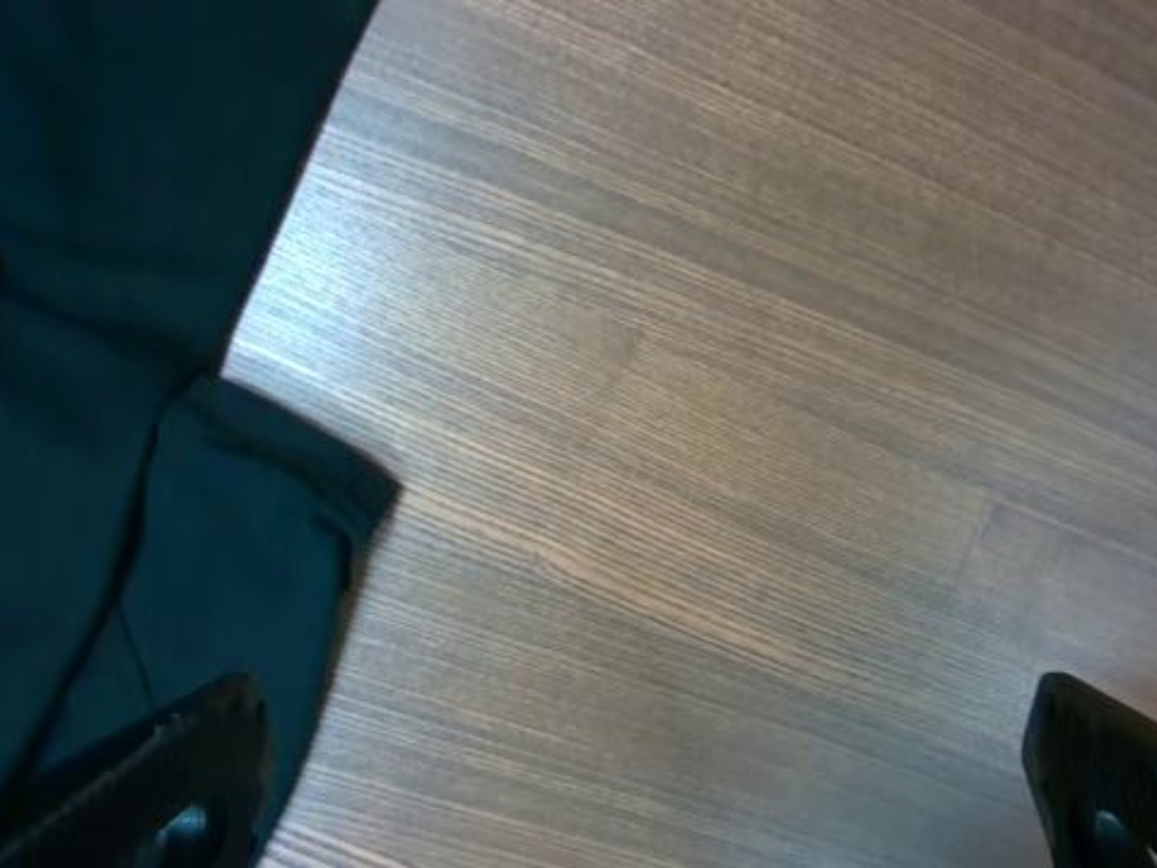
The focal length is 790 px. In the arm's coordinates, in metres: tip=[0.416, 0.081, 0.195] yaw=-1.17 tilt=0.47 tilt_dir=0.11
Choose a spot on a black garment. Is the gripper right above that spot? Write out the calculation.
Black garment: at (100, 121)
Where the gripper would land: (574, 517)
Offset right in the image ≈ -0.163 m
Offset up in the image ≈ 0.136 m
Image right, in the arm's axes = (cos(yaw), sin(yaw)) = (cos(-1.17), sin(-1.17)) = (0.390, -0.921)
Image up, in the arm's axes = (-sin(yaw), cos(yaw)) = (0.921, 0.390)
Move = offset right × image right + offset up × image up = -0.163 × (0.390, -0.921) + 0.136 × (0.921, 0.390) = (0.062, 0.203) m
Goal = tip + move = (0.416, 0.081) + (0.062, 0.203) = (0.478, 0.284) m
Distance to move = √(0.062² + 0.203²) = 0.212 m
Lined up (within 0.02 m)? 0.212 ≥ 0.02, so no
